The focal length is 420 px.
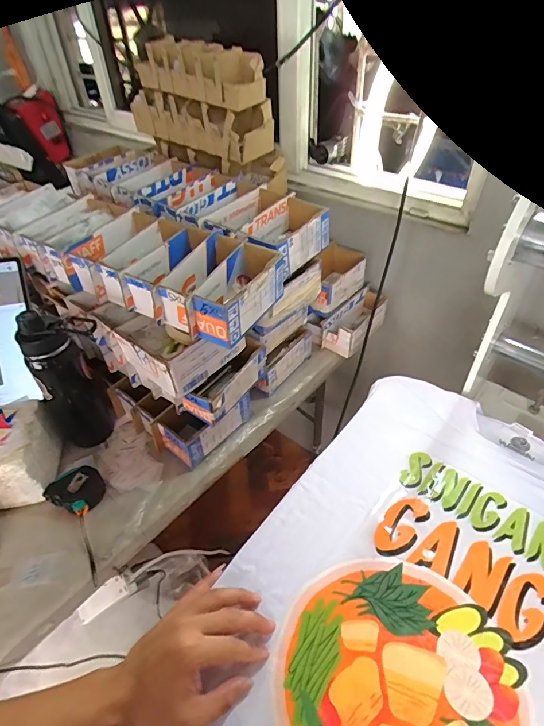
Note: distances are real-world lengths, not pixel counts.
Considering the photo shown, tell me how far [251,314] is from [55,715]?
45.6 centimetres

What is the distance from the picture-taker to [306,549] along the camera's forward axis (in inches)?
19.21

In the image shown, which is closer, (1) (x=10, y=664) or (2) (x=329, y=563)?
(2) (x=329, y=563)

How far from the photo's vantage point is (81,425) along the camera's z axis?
0.764 m

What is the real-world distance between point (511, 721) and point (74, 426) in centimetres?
72.0

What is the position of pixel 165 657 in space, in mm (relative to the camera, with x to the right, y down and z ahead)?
(-93, 258, 365)

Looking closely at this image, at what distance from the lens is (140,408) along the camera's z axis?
737 mm

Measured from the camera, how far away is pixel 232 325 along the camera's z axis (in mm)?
559

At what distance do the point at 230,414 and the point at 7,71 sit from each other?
1600mm

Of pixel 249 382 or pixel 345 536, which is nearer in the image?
pixel 345 536

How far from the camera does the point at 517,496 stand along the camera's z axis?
527 mm

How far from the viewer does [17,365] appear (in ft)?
2.342

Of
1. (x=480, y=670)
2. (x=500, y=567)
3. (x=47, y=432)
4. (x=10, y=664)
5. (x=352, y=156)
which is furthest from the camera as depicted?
(x=352, y=156)

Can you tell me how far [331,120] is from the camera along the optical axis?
1035 millimetres

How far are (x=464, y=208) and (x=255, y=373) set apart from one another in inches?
19.54

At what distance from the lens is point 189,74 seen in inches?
31.65

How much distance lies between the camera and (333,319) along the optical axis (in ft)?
2.974

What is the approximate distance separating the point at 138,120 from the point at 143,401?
0.686 metres

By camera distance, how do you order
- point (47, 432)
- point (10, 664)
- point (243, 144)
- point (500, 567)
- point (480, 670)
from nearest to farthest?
point (480, 670) < point (500, 567) < point (10, 664) < point (47, 432) < point (243, 144)

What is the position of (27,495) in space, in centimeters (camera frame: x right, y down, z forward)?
(-39.7, 21.5, 67.6)

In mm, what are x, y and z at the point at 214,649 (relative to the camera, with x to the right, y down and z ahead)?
(-53, 261, 379)

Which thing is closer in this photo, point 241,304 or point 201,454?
point 241,304

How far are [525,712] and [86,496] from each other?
61.5 centimetres
